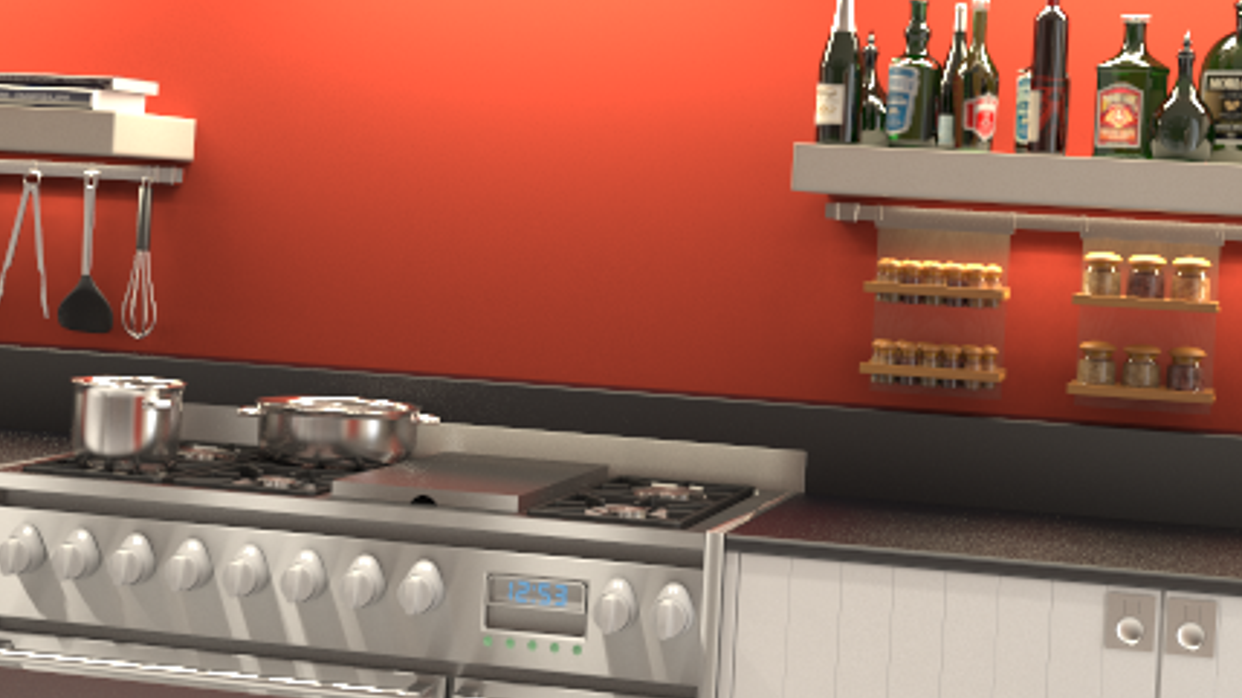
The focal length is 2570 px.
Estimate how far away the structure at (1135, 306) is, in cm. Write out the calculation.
Edge pixels: (1145, 221), (1145, 413)
True size ≈ 34.6 cm
Size in pixels = 413 - 221 = 192 px
Distance from the camera = focal length × true size / size in pixels = 2570 × 34.6 / 192 = 463.1 cm
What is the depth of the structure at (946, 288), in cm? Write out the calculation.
Edge pixels: (936, 210), (936, 390)
True size ≈ 33.2 cm
Size in pixels = 390 - 210 = 180 px
Distance from the camera = focal length × true size / size in pixels = 2570 × 33.2 / 180 = 474.0 cm
